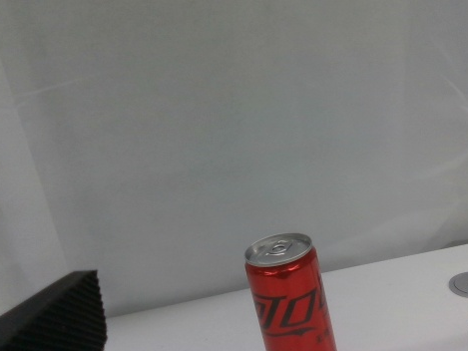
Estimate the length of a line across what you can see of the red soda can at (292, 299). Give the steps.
True size ~ 5.0 cm
Endpoints: (255, 307), (324, 293)
Size in the image = sqrt((324 - 255)**2 + (307 - 293)**2) = 70 px
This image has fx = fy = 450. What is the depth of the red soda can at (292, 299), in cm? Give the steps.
Distance = focal length * true size / size in the image = 450 * 5.0 / 70 = 32.1 cm
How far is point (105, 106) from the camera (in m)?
0.546
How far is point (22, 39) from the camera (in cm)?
52.1
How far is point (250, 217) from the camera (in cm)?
59.7
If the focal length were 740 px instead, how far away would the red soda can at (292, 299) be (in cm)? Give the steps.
Distance = focal length * true size / size in the image = 740 * 5.0 / 70 = 52.9 cm
